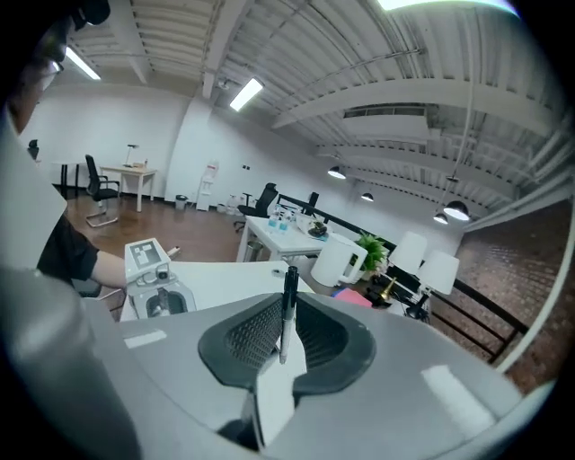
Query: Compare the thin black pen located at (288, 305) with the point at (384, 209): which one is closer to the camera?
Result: the thin black pen located at (288, 305)
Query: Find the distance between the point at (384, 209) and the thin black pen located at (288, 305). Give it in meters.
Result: 5.93 m
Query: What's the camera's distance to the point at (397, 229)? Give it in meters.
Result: 4.24 m
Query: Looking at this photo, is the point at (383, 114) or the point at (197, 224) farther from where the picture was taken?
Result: the point at (197, 224)
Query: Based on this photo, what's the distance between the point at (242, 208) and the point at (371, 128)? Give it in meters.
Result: 2.90 m
